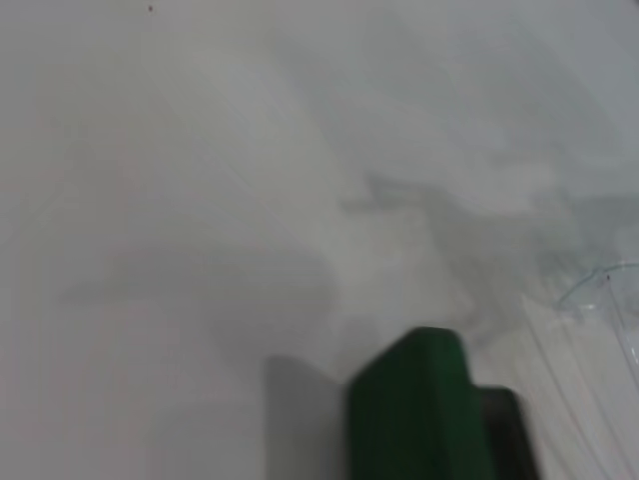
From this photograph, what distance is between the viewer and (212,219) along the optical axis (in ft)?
0.922

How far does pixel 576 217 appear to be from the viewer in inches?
16.89

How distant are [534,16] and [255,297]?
44.6 cm

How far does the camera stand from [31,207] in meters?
0.244

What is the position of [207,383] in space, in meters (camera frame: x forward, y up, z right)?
(0.239, -0.055, -0.041)

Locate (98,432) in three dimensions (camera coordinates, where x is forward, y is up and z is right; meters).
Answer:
(0.212, -0.066, -0.074)

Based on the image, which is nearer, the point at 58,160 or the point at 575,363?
the point at 58,160

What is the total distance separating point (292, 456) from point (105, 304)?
0.094 meters

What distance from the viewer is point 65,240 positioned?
24.3 cm

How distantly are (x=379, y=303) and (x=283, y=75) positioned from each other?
0.490 feet

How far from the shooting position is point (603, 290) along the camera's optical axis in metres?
0.398

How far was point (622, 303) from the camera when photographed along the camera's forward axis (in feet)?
1.313

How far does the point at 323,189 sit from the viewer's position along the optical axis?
326 millimetres

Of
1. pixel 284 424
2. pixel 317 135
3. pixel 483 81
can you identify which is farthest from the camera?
pixel 483 81

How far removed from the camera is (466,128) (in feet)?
1.386

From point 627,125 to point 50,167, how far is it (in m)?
0.488

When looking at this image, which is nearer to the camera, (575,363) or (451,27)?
(575,363)

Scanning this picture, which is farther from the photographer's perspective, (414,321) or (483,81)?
(483,81)

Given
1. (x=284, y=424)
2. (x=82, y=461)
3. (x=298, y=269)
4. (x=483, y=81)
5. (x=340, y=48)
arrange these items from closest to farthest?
1. (x=82, y=461)
2. (x=284, y=424)
3. (x=298, y=269)
4. (x=340, y=48)
5. (x=483, y=81)

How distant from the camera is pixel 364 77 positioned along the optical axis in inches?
15.64

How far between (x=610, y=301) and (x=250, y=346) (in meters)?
0.259

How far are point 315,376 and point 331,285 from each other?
4.9 centimetres

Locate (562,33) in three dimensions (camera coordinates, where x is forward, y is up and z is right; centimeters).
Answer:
(58.0, 19.7, 23.6)
